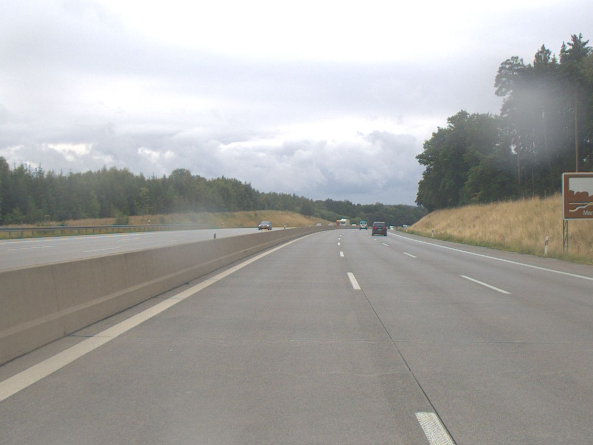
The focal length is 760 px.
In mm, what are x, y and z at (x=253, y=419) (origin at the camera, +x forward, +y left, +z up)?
(5896, 329, -1445)

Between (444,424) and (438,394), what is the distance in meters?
1.05

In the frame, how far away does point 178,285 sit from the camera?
58.4ft

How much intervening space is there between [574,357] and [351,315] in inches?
180

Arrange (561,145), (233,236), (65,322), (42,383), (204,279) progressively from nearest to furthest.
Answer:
(42,383) → (65,322) → (204,279) → (233,236) → (561,145)

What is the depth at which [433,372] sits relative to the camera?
786cm

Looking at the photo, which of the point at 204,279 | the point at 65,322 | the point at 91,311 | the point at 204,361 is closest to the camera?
the point at 204,361

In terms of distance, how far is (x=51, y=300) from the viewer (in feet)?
32.5

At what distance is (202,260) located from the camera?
70.8 ft

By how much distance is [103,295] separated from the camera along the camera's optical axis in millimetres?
12118

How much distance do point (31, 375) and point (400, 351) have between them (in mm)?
4099

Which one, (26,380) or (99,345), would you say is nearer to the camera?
(26,380)

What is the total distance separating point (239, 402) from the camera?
21.4ft

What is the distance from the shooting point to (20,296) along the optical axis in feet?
29.4

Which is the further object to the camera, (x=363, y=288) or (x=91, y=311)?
(x=363, y=288)

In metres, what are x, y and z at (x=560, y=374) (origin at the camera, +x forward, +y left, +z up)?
(7.73, -2.74, -1.51)

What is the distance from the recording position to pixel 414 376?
299 inches

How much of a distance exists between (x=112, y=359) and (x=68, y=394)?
5.46 ft

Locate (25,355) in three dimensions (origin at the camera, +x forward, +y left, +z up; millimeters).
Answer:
(8671, 2985, -1400)

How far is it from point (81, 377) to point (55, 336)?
2.41 m

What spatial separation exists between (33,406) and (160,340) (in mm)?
3573

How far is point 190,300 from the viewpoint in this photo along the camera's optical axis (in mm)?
14712

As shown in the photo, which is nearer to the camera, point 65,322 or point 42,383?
point 42,383
